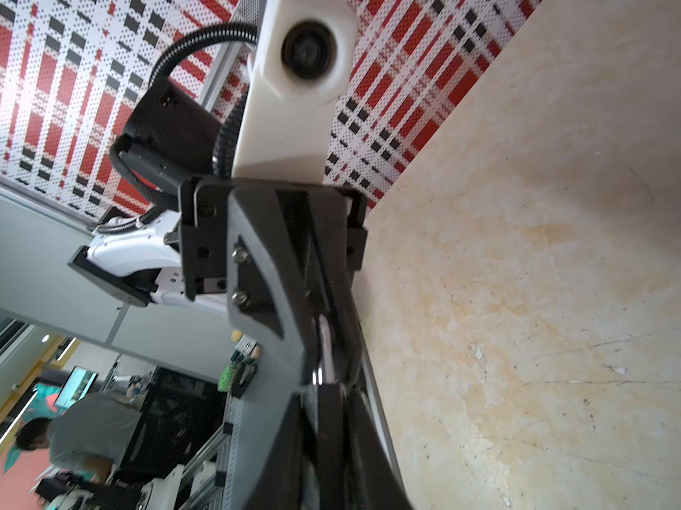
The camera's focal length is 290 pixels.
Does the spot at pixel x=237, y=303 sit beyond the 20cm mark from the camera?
no
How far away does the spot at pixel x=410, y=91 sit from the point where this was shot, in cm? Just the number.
63
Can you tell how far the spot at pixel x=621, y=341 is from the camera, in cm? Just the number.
26
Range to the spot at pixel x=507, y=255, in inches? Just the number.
15
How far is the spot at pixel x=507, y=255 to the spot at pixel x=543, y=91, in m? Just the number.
0.25
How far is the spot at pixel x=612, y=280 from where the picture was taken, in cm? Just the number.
28
